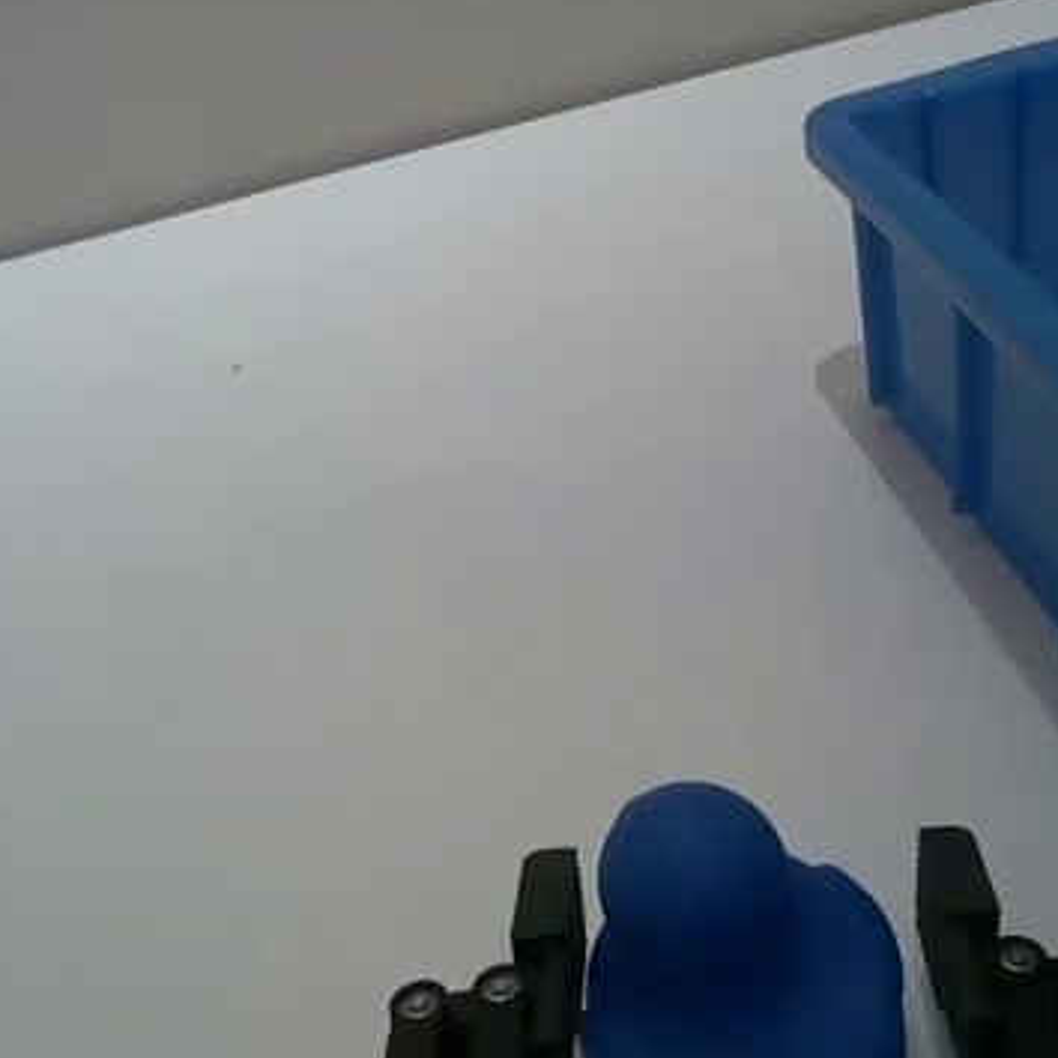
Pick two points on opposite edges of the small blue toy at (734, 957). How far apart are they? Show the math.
Physical size: about 4.4 cm
Opposite edges: (590, 957), (901, 957)
Size in the image = 901 - 590 = 311 px
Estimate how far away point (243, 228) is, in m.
0.39
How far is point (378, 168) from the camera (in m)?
0.42
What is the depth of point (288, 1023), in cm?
19.2
